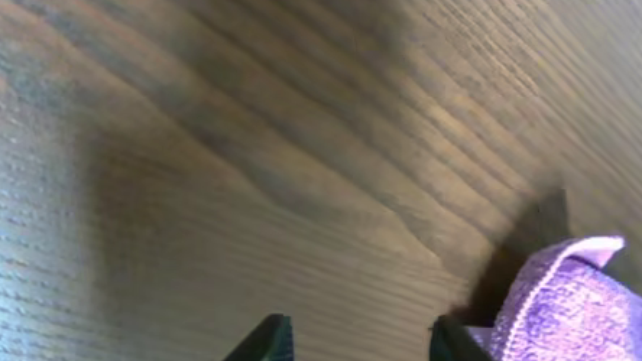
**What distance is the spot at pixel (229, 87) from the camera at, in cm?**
Its depth is about 14.9 cm.

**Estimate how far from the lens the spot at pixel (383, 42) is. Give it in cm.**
17.4 cm or so.

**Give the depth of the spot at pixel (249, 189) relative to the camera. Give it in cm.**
Roughly 15.5 cm.

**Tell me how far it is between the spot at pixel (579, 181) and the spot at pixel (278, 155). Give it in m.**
0.172 m

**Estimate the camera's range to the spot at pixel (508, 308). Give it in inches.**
7.1 in from the camera.

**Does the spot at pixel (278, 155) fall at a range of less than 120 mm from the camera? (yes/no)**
no

